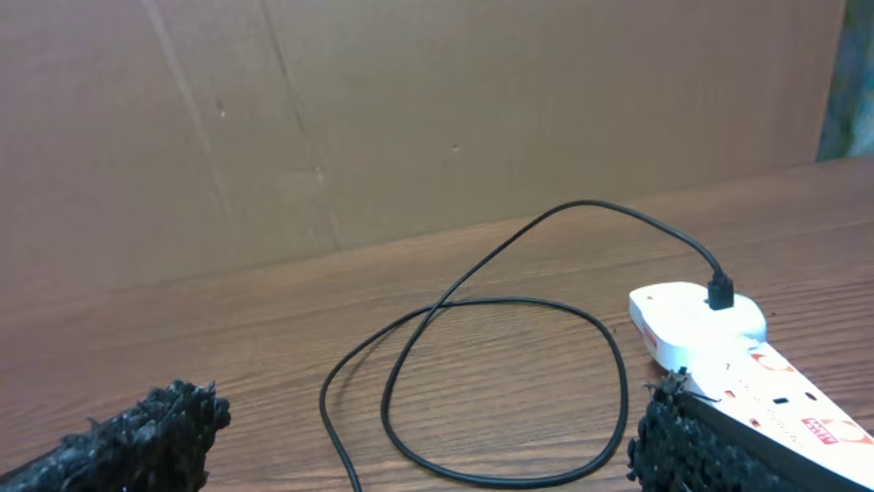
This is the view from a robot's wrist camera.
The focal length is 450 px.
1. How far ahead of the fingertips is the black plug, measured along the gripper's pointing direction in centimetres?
17.2 centimetres.
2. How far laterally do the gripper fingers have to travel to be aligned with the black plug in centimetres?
Right: 18.1 centimetres.
